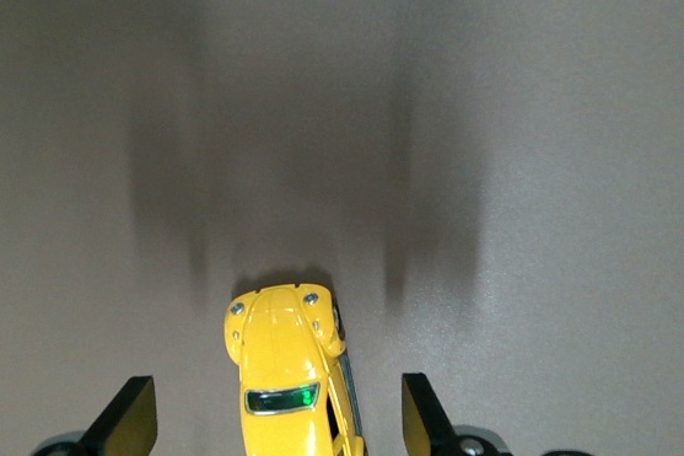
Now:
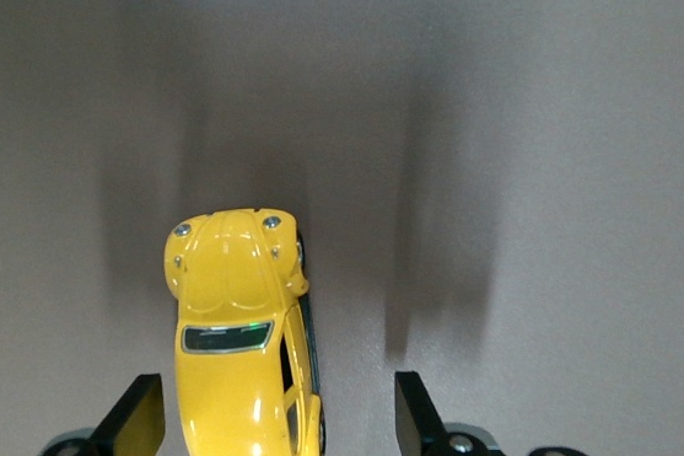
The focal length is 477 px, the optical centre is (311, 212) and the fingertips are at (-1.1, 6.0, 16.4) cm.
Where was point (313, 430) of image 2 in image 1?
out of view
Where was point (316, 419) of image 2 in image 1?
out of view
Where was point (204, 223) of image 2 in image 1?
[254, 300]
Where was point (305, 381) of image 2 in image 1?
[349, 428]
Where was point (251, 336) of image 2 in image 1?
[302, 397]
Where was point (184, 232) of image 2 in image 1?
[239, 311]
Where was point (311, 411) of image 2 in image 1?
[356, 452]
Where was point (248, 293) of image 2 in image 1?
[297, 361]
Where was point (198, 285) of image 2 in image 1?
[255, 356]
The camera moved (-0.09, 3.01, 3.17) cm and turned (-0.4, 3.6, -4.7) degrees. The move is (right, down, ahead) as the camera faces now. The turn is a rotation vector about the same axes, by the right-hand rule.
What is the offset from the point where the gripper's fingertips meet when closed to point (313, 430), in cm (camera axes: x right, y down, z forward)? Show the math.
In image 1: out of view, so can't triangulate
Depth by eye ~ 15.7 cm
Right of the camera = (x - centre x) * depth / focal length = (313 - 311) * 15.7 / 477 = 0.1 cm
Down from the camera = (y - centre y) * depth / focal length = (430 - 212) * 15.7 / 477 = 7.2 cm
From the fingertips = (right, down, depth) - fingertips = (0.1, 7.2, 15.7) - (-1.1, 6.0, 16.4) = (1.2, 1.2, -0.7) cm
Between the fingers? maybe
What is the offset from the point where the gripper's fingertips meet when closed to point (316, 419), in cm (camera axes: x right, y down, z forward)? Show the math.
In image 1: out of view, so can't triangulate
Depth by eye ~ 16.0 cm
Right of the camera = (x - centre x) * depth / focal length = (316 - 311) * 16.0 / 477 = 0.2 cm
Down from the camera = (y - centre y) * depth / focal length = (419 - 212) * 16.0 / 477 = 6.9 cm
From the fingertips = (right, down, depth) - fingertips = (0.2, 6.9, 16.0) - (-1.1, 6.0, 16.4) = (1.3, 0.9, -0.4) cm
Between the fingers? maybe
